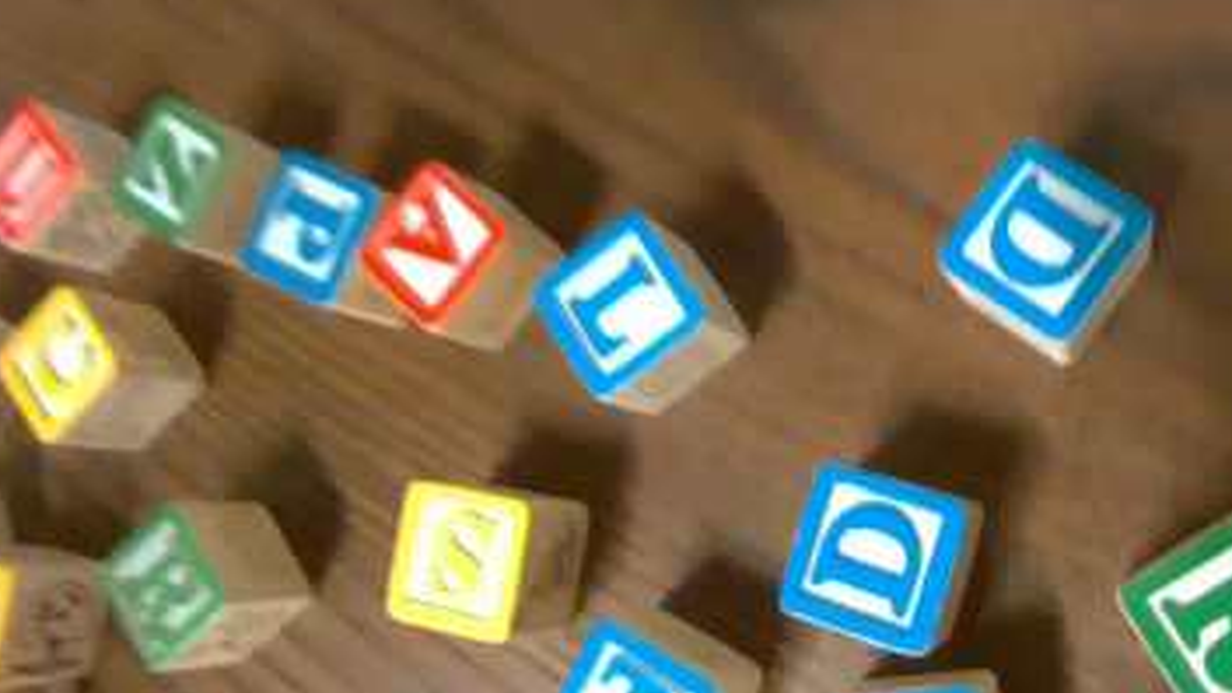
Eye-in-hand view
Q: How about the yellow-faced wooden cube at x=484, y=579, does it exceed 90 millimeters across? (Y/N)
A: N
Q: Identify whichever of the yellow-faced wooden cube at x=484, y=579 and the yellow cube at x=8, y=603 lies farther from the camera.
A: That's the yellow cube.
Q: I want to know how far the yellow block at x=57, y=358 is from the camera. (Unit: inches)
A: The yellow block at x=57, y=358 sits about 11.2 inches away.
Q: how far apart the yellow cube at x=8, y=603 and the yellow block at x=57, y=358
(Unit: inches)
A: I'd say 2.4 inches.
